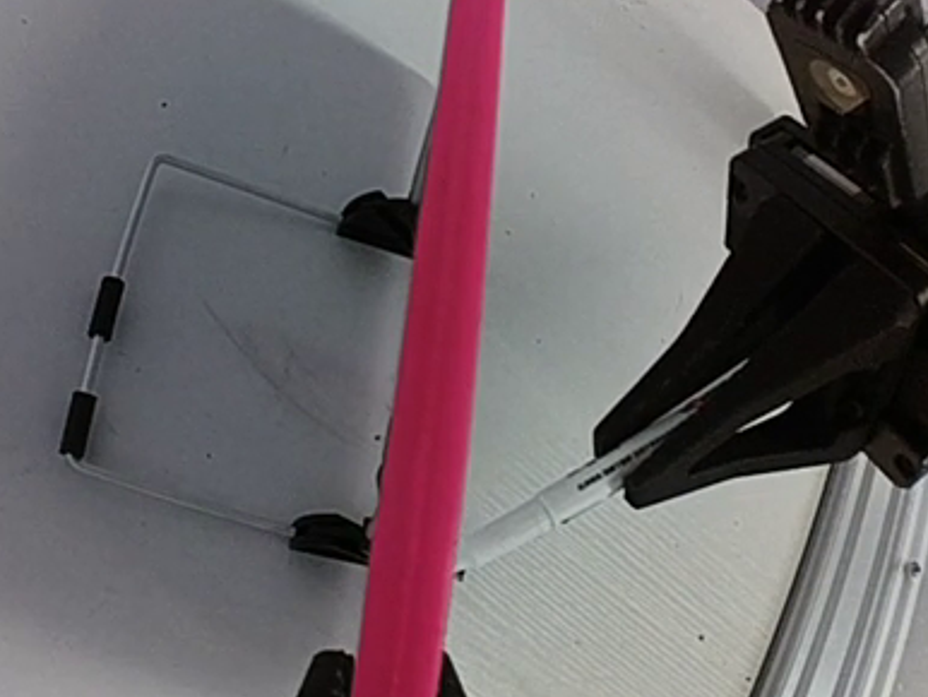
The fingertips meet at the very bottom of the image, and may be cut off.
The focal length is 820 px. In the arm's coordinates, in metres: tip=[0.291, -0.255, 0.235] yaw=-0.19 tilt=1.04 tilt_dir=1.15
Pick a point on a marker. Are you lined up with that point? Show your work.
Marker: pixel (566, 505)
Where the gripper would land, going straight down: (178, 693)
Error right in the picture ≈ 0.066 m
Error up in the picture ≈ 0.042 m
Picture right, in the arm's axes = (cos(yaw), sin(yaw)) = (cos(-0.19), sin(-0.19)) = (0.982, -0.189)
Picture up, in the arm's axes = (-sin(yaw), cos(yaw)) = (0.189, 0.982)
Move = error right × picture right + error up × picture up = 0.066 × (0.982, -0.189) + 0.042 × (0.189, 0.982) = (0.073, 0.029) m
Goal = tip + move = (0.291, -0.255) + (0.073, 0.029) = (0.364, -0.226) m
Distance to move = √(0.073² + 0.029²) = 0.079 m
Lined up (within 0.02 m)? 0.079 ≥ 0.02, so no
